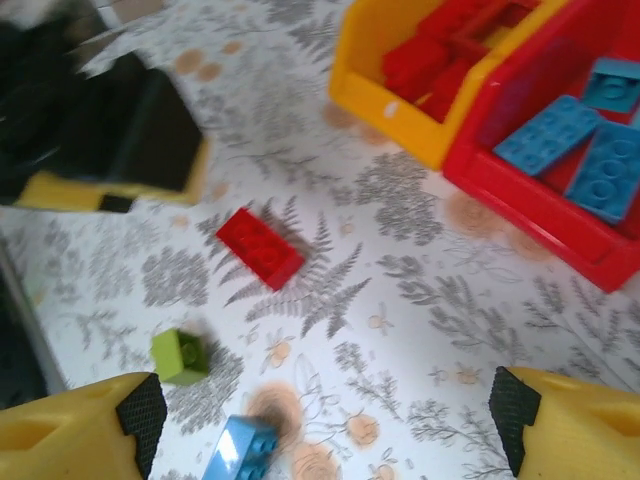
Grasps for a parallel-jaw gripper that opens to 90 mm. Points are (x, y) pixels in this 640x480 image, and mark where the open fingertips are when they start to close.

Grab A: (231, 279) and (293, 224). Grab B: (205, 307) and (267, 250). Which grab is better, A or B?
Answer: A

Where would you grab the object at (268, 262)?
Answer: [[238, 278], [288, 226]]

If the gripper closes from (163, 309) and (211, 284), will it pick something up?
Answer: No

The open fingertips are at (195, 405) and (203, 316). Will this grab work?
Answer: Yes

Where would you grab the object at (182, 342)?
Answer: [[160, 373], [213, 347]]

